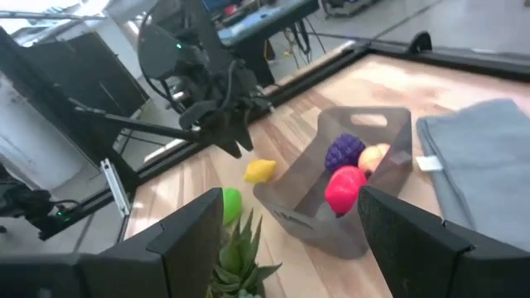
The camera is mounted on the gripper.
Give the depth of the light green toy fruit at pixel (233,201) relative to the camera. Answer in meters. Roughly is fine. -> 0.43 meters.
Before grasping the light green toy fruit at pixel (233,201), what lateral and vertical alignment move is needed? Answer in meters. Roughly is fine. -> 0.06 meters left, 0.17 meters down.
Would lining up on the red fruit at pixel (349,180) mean heading right? True or false? -> True.
Give the along-axis distance from the fingertip plane to the red fruit at pixel (349,180). Answer in meters. Roughly is fine. -> 0.20 meters.
